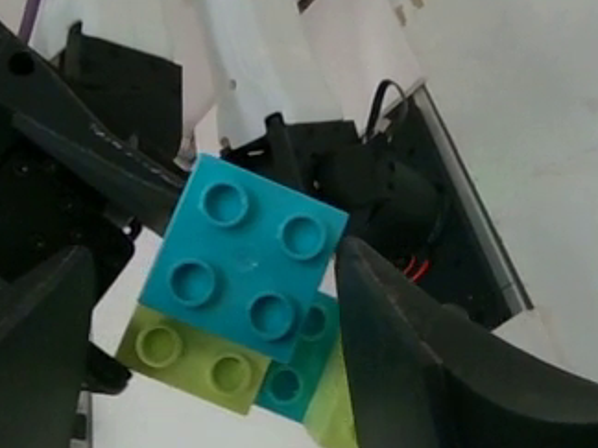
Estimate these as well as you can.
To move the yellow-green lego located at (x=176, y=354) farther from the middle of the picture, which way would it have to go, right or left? left
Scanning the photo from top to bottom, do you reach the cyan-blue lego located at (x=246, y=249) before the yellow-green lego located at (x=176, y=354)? yes
